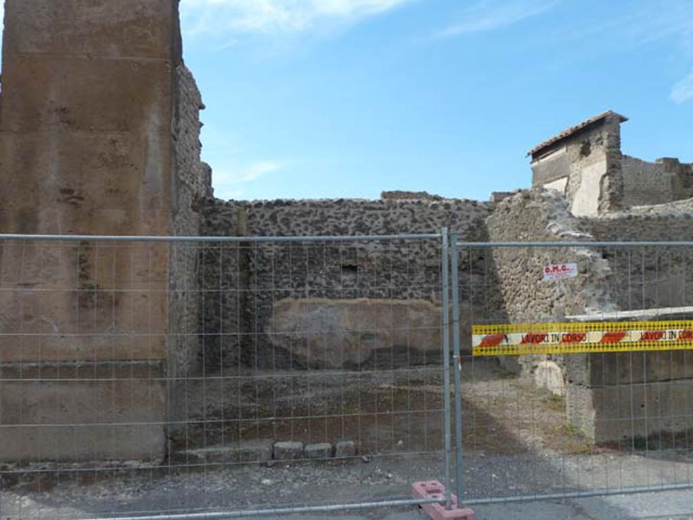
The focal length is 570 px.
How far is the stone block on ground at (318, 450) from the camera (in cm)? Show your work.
Opposite edges: (304, 451), (333, 450)
Real size ~ 30.4 cm
Apparent size = sqrt((333 - 304)**2 + (451 - 450)**2) = 29 px
Depth = focal length * real size / apparent size = 570 * 30.4 / 29 = 597.5 cm
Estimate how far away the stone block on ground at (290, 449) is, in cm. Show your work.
Opposite edges: (273, 451), (303, 449)
Real size ~ 31.9 cm
Apparent size = sqrt((303 - 273)**2 + (451 - 449)**2) = 30 px
Depth = focal length * real size / apparent size = 570 * 31.9 / 30 = 606.1 cm
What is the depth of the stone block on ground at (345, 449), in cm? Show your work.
Opposite edges: (335, 449), (357, 449)
Real size ~ 23.2 cm
Apparent size = 357 - 335 = 22 px
Depth = focal length * real size / apparent size = 570 * 23.2 / 22 = 601.1 cm
